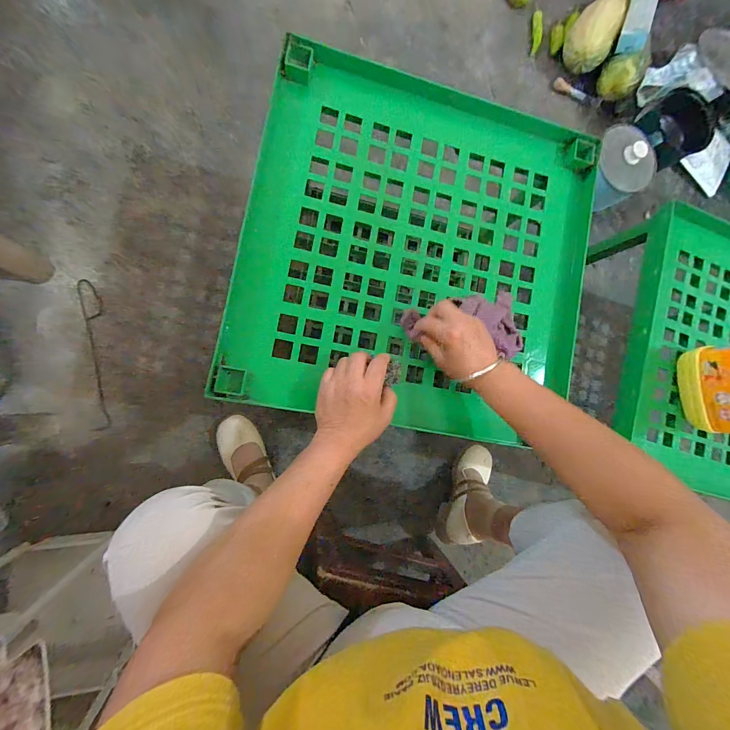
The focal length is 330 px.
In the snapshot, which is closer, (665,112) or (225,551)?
(225,551)

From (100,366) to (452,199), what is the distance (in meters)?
0.806

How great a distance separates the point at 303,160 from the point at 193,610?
0.523 metres

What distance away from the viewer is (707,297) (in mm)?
628

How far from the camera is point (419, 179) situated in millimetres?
502

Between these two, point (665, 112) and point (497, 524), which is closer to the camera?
point (497, 524)

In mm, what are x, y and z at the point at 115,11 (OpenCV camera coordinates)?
(-583, -824, 768)

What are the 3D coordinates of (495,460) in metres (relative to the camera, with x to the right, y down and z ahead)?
(0.347, 0.254, 0.876)

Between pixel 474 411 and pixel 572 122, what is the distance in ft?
3.391

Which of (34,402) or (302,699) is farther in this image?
(34,402)

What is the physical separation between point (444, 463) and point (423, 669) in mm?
598

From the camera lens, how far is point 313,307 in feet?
1.517

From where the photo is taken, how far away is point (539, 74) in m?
0.937

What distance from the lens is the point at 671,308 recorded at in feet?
2.000

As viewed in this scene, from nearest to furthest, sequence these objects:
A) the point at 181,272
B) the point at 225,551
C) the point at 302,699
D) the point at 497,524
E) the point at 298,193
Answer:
the point at 302,699 < the point at 225,551 < the point at 298,193 < the point at 497,524 < the point at 181,272

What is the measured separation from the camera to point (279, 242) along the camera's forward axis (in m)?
0.444

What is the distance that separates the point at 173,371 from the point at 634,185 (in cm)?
120.7

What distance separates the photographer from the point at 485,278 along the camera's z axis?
20.03 inches

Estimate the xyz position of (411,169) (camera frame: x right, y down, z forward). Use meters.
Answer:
(0.071, -0.296, 0.499)

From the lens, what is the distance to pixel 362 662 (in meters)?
0.270

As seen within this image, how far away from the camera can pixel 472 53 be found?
0.913 meters

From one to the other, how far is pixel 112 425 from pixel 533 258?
0.924 meters

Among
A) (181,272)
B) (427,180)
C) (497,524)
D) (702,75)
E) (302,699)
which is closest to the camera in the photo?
(302,699)
